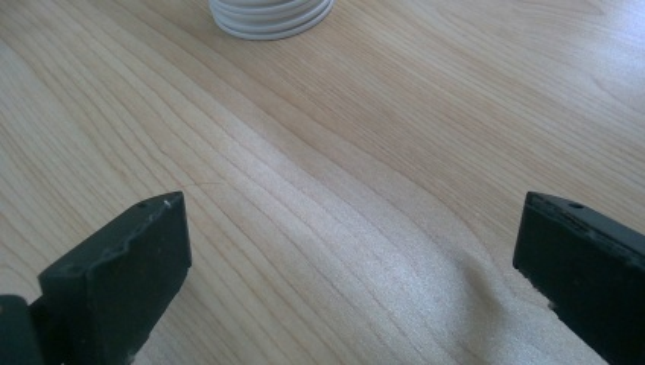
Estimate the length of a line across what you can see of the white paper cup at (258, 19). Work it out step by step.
Physical size ≈ 6.0 cm
Edge pixels: (215, 19), (321, 19)
Apparent size = 321 - 215 = 106 px
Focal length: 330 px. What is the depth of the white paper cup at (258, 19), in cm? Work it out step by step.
Depth = focal length * physical size / apparent size = 330 * 6.0 / 106 = 18.7 cm
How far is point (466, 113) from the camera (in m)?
0.14
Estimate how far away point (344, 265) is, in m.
0.12
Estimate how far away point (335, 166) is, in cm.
13.6
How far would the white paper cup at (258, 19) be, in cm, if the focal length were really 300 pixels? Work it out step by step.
Depth = focal length * physical size / apparent size = 300 * 6.0 / 106 = 17.0 cm
